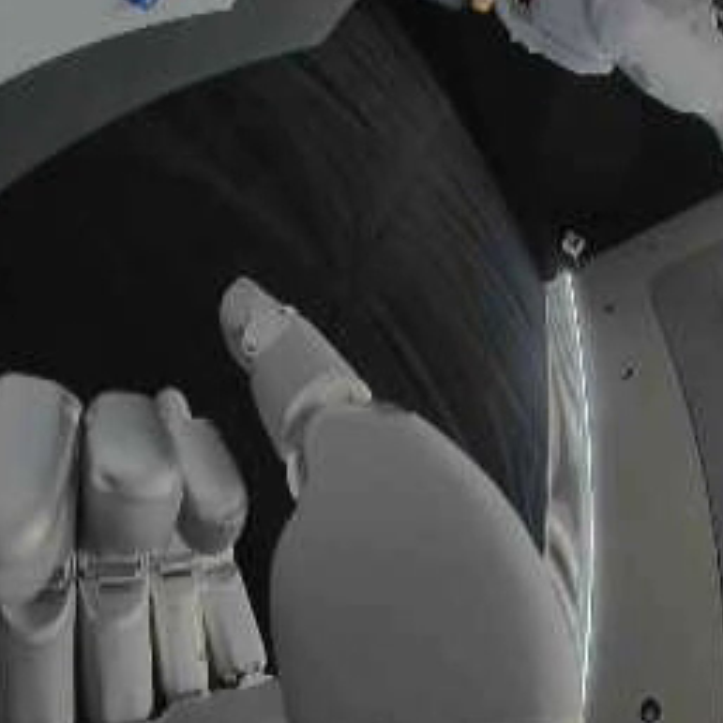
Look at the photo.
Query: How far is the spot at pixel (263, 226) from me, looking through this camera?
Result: About 89.0 centimeters.
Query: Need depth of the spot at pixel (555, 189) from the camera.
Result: The depth is 283.2 centimeters.
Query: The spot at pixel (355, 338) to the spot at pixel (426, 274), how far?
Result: ~55.0 centimeters
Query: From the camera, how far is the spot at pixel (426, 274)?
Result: Around 146.5 centimeters.
